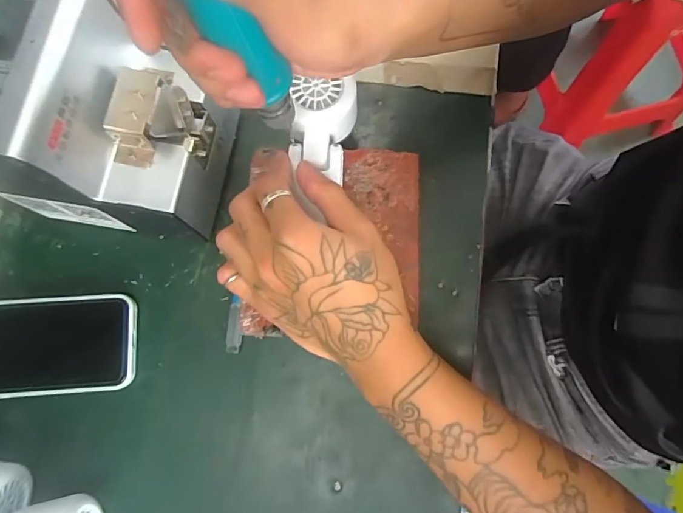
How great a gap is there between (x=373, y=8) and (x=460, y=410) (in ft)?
0.741

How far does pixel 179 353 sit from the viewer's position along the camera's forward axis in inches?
14.40

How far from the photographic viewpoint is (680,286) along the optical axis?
0.966 feet

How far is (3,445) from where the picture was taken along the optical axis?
35.4 cm

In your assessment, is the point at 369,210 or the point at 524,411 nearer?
the point at 369,210

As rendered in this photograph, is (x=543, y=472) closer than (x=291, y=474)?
Yes

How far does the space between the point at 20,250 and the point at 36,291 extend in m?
0.041

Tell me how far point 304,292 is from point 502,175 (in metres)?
0.365

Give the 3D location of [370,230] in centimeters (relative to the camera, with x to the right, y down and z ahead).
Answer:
(1.9, -1.7, 28.8)

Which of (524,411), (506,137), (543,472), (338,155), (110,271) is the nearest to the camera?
(543,472)

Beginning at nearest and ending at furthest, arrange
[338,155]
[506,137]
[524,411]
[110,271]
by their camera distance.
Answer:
[338,155] → [110,271] → [524,411] → [506,137]

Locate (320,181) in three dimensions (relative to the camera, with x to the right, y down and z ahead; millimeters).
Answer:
(-14, -51, 304)

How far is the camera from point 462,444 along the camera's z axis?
0.261 metres

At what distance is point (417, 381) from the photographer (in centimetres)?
26.4

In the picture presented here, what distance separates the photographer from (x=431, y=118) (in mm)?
399

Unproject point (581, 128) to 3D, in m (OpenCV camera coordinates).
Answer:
(0.569, -0.302, 1.034)

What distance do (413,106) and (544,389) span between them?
326mm

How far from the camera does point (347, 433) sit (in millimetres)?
347

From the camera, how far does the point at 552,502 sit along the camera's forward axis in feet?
0.832

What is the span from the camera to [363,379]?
0.281m

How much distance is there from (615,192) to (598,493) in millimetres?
268

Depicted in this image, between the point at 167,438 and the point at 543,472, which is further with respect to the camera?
the point at 167,438

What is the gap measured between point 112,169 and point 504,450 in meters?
0.310
